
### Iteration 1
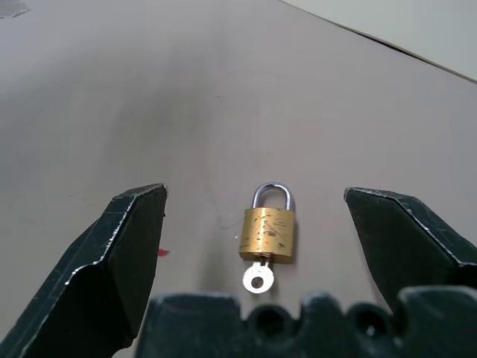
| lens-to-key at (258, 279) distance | 11.5cm |
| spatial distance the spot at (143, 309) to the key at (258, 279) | 5.2cm |
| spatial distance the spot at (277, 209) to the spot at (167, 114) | 10.1cm |
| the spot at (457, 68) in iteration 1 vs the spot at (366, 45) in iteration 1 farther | the spot at (366, 45) in iteration 1 |

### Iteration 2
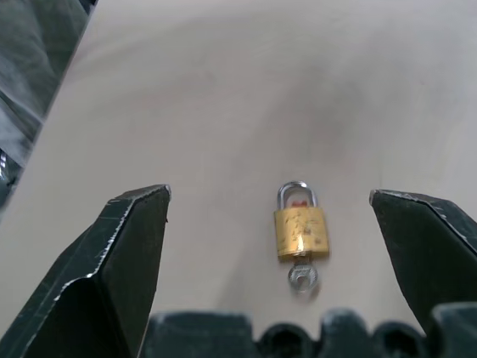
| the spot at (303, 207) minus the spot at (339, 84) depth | -5.4cm |
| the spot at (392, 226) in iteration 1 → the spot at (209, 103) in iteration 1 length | 14.0cm |
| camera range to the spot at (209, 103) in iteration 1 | 18.8cm |
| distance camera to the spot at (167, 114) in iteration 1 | 18.5cm |
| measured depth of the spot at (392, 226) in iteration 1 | 7.5cm |
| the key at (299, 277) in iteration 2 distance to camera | 13.7cm |
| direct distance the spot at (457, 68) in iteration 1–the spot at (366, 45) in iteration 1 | 5.8cm |
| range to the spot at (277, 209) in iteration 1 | 12.3cm |
